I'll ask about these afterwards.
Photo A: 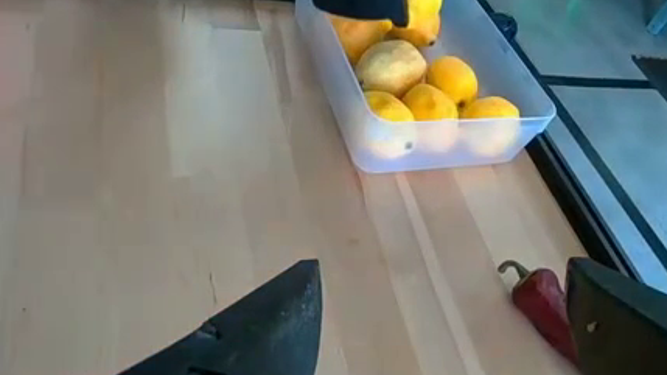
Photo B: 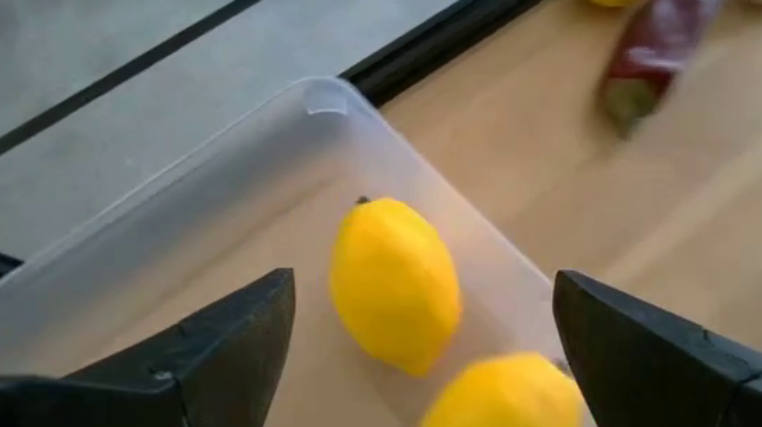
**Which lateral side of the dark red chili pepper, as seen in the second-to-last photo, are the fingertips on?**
Left.

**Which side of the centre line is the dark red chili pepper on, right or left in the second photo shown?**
Right.

